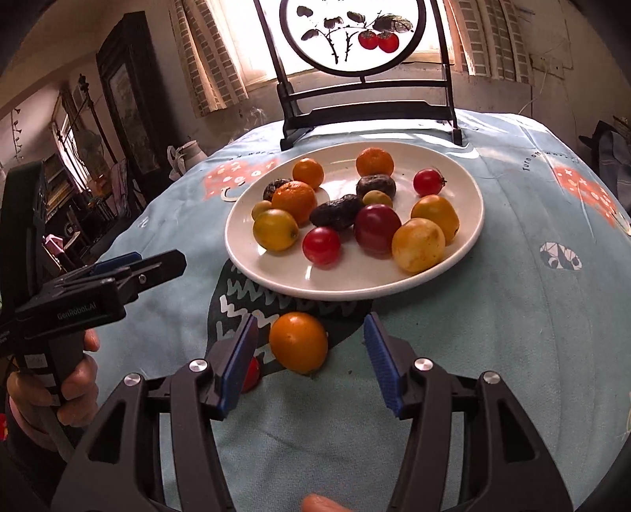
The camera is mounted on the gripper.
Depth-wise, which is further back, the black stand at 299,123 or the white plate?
black stand
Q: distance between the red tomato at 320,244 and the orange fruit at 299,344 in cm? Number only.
8.0
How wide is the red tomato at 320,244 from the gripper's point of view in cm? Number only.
3.0
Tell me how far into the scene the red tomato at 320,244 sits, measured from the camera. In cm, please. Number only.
18.3
